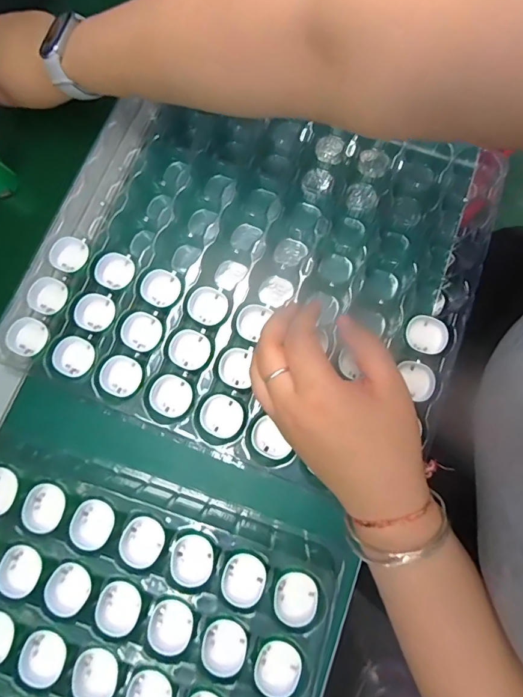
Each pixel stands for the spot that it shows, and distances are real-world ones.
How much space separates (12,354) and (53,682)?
214 millimetres

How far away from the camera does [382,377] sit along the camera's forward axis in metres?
0.266

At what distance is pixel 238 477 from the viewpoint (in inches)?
14.18

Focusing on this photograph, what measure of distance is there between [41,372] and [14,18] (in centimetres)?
28.9

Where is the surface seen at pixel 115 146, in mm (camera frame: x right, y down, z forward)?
(-124, -173, 355)

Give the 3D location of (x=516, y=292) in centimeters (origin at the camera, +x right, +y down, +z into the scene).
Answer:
(31.2, -7.0, 51.6)

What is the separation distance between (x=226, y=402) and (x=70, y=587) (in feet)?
0.513

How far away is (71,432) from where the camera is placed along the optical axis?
35.6 cm

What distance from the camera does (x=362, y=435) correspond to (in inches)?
9.92

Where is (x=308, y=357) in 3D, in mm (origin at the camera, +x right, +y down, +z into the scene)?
(28, 4, 259)

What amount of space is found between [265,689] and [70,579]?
0.473 ft

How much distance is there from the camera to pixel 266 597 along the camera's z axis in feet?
1.012

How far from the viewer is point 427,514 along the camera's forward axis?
259 millimetres

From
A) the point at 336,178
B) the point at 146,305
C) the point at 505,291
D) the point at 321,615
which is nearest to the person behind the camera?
the point at 321,615

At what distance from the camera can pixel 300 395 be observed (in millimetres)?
256

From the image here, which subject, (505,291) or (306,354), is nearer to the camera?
(306,354)

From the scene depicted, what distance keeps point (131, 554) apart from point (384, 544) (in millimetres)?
167

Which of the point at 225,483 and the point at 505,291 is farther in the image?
the point at 505,291

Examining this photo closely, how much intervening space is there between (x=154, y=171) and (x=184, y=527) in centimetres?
28.4

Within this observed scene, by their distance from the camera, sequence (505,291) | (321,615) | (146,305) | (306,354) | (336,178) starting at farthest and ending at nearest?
(505,291), (336,178), (146,305), (321,615), (306,354)

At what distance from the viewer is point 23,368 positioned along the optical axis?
337mm

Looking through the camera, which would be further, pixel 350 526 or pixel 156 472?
pixel 156 472

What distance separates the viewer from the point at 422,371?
1.053ft
